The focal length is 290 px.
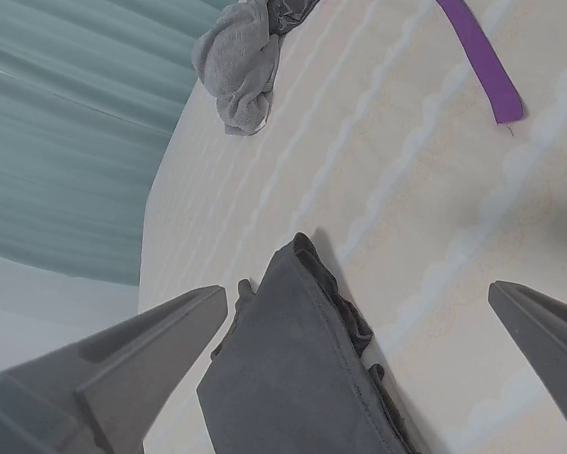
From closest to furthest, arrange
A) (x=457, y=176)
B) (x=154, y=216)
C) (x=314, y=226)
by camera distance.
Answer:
(x=457, y=176), (x=314, y=226), (x=154, y=216)

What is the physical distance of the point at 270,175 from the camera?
0.366 m

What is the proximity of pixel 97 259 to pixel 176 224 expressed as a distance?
2.037m

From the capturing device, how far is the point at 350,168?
0.791ft

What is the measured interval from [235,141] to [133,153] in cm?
157.8

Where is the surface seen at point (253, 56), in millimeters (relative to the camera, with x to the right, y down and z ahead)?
(-58, -262, 413)

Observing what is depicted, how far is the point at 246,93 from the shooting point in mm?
403

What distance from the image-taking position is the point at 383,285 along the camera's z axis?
0.197 meters

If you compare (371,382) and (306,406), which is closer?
(371,382)

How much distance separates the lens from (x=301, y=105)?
331 millimetres

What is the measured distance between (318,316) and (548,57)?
236mm

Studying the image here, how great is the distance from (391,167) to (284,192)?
15.2 centimetres

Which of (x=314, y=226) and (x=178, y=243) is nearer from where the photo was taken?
(x=314, y=226)

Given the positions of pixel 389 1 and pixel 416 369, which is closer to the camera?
pixel 416 369

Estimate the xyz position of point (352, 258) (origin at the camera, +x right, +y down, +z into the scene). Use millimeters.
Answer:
(52, 25, 226)

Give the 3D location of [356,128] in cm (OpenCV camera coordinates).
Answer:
(6.3, -8.5, 24.0)

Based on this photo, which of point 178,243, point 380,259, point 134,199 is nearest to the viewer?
point 380,259

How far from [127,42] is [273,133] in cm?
146.3

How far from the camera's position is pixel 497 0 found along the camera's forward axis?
4.83 inches

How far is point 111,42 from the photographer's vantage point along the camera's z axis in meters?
1.262

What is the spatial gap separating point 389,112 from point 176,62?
1.608m

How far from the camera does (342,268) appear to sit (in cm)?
23.5

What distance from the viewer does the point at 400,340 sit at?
180 millimetres
